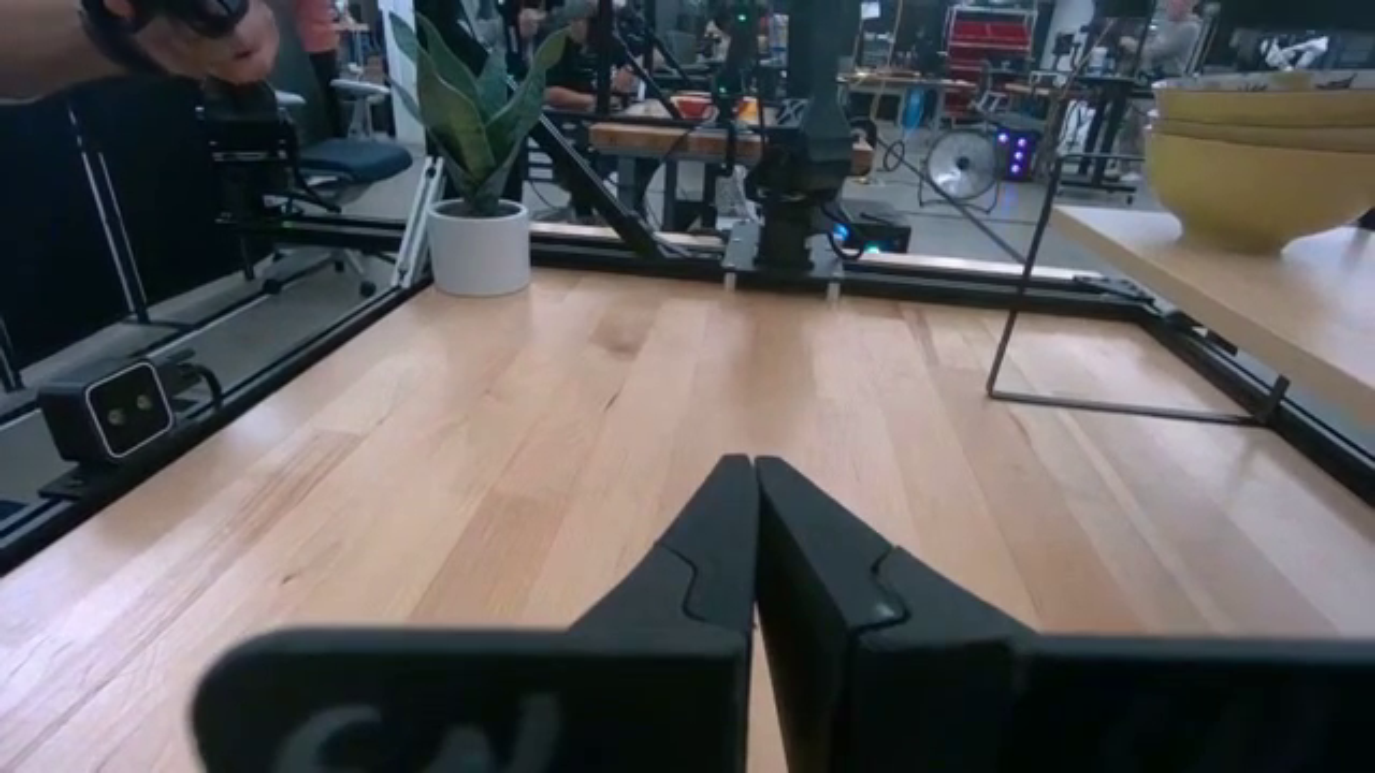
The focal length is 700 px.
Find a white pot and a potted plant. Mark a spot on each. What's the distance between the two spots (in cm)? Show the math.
White pot: at (480, 245), depth ≈ 65.7 cm
Potted plant: at (480, 125), depth ≈ 61.4 cm
Difference across the image ≈ 9.9 cm
Depth difference = 65.7 − 61.4 = 4.3 cm
Straight-line distance = √(difference across the image² + depth difference²) = √(9.9² + 4.3²) = 10.8 cm
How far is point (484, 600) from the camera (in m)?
0.339
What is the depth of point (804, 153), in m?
0.674
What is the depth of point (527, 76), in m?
0.624
